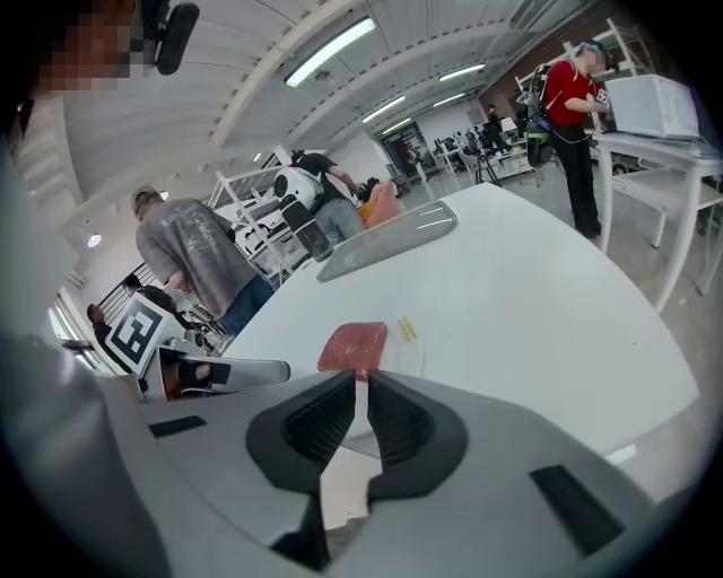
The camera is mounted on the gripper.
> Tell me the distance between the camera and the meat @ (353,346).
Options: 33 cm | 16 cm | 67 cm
16 cm
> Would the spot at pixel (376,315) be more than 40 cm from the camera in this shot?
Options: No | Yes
No
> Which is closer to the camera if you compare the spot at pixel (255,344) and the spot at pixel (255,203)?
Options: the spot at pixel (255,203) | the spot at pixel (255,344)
the spot at pixel (255,344)
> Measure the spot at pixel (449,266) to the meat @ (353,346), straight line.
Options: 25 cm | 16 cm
16 cm
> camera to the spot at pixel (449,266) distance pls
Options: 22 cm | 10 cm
22 cm
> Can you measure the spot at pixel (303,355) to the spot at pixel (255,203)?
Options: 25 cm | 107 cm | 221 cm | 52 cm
221 cm
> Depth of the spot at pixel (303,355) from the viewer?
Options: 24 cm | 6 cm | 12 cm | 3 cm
24 cm
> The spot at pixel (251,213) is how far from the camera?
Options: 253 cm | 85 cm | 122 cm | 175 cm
175 cm
